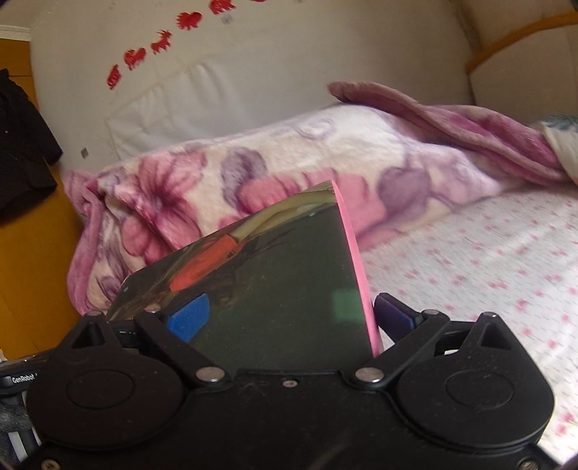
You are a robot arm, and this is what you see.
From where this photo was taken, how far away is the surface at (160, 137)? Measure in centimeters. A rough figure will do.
I'd say 117cm.

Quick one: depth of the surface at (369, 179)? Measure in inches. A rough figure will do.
I'd say 20in.

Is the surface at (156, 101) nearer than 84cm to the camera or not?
nope

